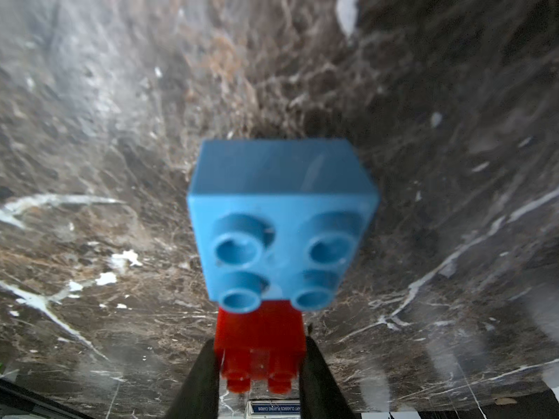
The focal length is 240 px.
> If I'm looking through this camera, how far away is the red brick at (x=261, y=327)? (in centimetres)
8.3
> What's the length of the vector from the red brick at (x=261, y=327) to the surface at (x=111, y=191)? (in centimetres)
7.0
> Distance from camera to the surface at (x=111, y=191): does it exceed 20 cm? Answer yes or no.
No.
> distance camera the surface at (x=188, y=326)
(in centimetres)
15.6
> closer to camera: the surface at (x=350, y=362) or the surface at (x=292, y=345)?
surface at (x=292, y=345)
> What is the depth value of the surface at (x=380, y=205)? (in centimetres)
9.8
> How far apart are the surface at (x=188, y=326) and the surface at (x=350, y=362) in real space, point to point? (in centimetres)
17.0
